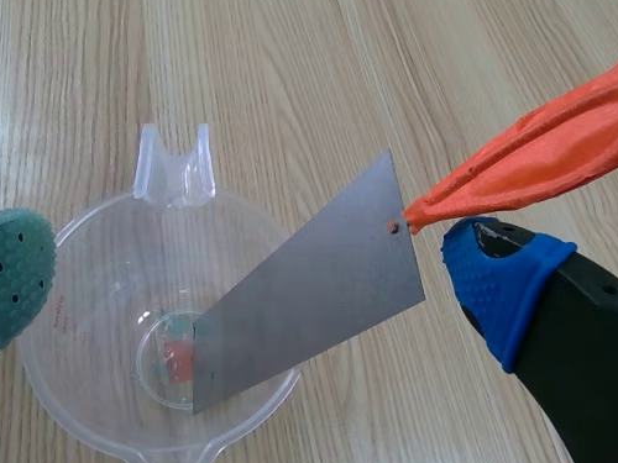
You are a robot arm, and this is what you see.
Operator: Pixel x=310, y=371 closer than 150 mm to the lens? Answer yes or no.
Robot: No.
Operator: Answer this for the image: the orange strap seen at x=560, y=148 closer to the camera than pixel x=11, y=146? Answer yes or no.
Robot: Yes.
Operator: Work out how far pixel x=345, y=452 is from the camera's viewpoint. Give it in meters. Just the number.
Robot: 0.224
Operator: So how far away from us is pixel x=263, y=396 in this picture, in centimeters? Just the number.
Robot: 15.3
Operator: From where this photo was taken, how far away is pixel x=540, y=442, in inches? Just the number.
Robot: 9.4
